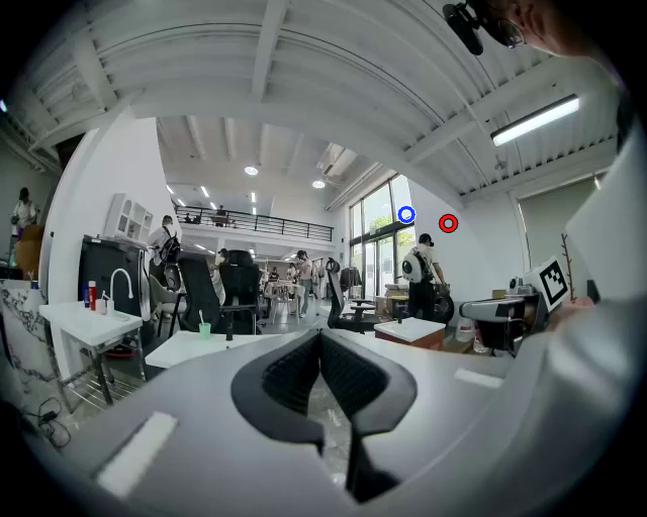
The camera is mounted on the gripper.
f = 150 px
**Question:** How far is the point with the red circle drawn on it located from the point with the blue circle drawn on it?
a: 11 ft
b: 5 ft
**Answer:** b

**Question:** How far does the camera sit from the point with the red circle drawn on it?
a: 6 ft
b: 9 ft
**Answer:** b

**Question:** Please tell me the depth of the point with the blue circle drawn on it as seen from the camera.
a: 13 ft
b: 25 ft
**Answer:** a

